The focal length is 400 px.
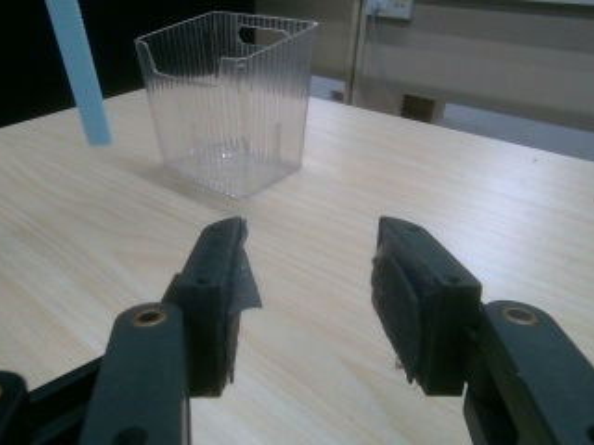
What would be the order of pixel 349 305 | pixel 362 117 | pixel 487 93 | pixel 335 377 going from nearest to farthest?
1. pixel 335 377
2. pixel 349 305
3. pixel 362 117
4. pixel 487 93

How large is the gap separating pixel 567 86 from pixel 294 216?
4.688ft

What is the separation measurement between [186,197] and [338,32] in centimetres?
153.5

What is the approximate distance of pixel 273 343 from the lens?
0.197 meters

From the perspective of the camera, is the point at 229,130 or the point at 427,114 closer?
the point at 229,130

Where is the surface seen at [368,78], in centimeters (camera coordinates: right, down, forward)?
(29.3, -59.4, 168.1)

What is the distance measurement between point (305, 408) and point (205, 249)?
0.114 m

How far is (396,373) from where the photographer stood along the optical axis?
0.614 ft

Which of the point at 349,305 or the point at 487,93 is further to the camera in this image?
the point at 487,93

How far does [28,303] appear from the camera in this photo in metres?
0.211

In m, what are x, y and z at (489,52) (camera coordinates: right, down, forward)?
(0.651, -0.578, 1.403)

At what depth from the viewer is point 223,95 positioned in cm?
26.3

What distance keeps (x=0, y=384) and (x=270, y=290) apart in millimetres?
177

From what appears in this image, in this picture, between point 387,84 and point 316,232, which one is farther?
point 387,84

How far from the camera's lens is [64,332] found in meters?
0.196

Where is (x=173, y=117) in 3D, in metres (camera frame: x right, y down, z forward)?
(-0.095, -0.080, 0.304)

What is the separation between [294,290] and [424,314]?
156 millimetres

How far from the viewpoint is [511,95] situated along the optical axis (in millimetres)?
1437

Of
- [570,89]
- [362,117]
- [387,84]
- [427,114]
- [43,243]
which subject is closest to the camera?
[43,243]

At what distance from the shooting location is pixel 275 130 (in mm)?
301

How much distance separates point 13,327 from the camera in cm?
19.6

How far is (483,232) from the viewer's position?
0.284 metres

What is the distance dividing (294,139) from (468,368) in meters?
0.271
